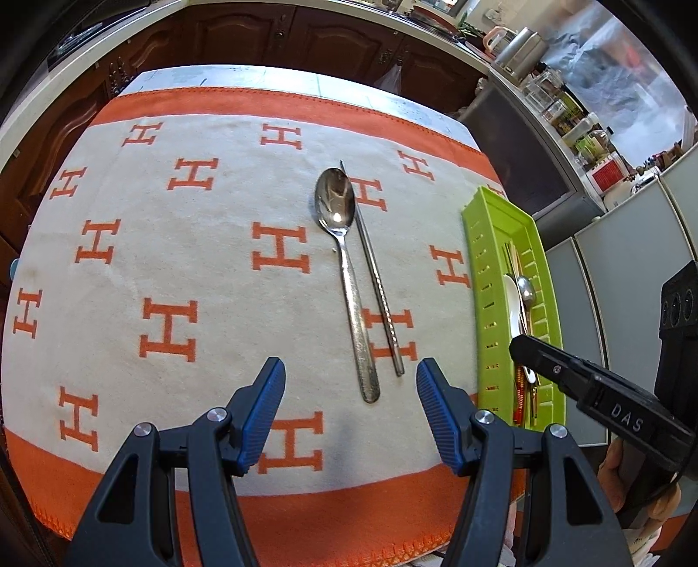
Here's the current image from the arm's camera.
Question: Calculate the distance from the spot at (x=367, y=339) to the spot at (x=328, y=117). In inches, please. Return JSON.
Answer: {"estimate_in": 11.3}

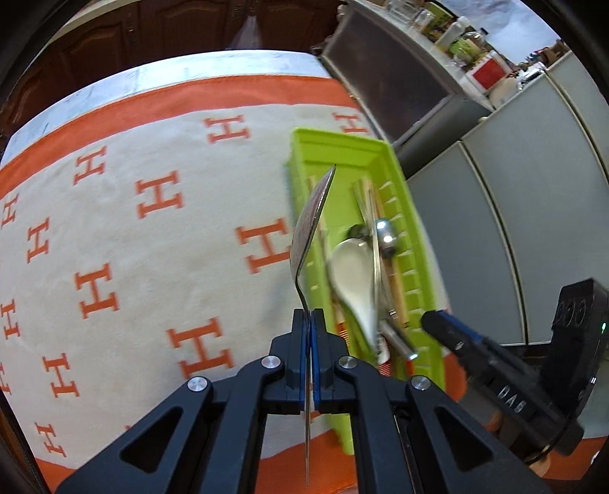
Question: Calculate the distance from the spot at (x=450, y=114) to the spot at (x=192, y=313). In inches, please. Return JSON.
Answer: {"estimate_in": 26.5}

